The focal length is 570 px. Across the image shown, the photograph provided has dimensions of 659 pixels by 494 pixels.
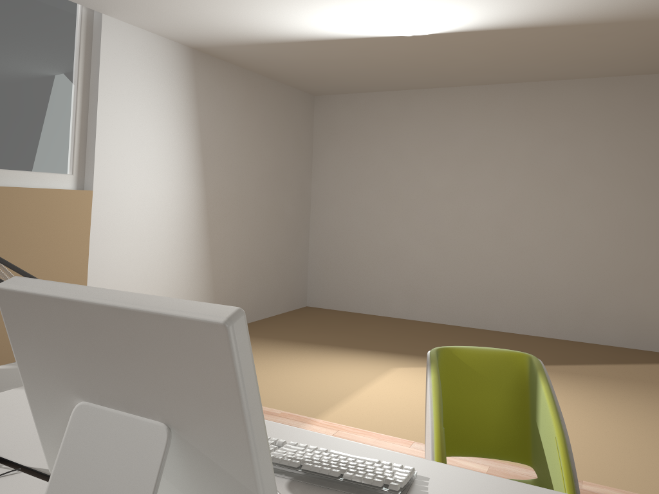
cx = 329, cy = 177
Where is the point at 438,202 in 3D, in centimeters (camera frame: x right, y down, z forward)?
(122, 29, 634)

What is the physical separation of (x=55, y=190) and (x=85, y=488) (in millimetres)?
3441

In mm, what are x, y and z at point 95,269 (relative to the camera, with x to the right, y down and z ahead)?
(-1731, 687, 4191)

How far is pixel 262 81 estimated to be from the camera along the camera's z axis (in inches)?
241

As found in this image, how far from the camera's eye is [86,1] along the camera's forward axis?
398 cm

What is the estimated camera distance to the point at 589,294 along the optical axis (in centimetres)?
559

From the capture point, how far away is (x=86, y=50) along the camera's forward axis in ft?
13.8

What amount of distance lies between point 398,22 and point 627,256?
10.8 ft

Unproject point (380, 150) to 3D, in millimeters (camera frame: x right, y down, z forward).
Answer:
(598, -317, 6700)

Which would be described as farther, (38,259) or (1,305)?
(38,259)

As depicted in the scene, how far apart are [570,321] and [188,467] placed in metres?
5.59

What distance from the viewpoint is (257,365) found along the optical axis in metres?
4.39

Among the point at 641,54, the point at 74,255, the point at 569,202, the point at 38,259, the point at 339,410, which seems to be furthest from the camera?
the point at 569,202

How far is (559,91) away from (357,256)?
2.89 m

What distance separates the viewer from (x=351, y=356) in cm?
477

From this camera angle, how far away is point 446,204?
20.7 feet

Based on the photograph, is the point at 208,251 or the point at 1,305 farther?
the point at 208,251

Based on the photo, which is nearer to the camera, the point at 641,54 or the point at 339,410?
the point at 339,410

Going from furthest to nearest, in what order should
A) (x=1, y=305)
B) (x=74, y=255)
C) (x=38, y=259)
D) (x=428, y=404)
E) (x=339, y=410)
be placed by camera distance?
(x=74, y=255), (x=38, y=259), (x=339, y=410), (x=428, y=404), (x=1, y=305)

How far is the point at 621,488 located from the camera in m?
2.62

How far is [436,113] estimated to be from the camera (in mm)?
6409

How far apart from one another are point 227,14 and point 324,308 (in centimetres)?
399

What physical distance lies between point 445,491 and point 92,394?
72 cm
